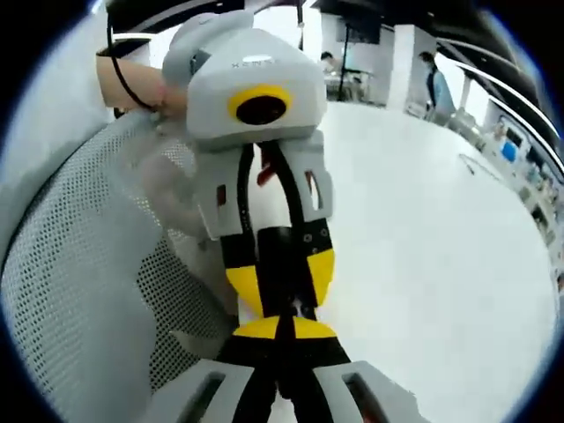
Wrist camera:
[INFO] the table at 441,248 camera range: 17.1 centimetres
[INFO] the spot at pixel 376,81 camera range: 267.0 centimetres
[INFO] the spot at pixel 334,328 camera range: 13.1 centimetres
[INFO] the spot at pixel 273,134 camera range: 9.3 centimetres
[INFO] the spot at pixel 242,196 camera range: 11.9 centimetres
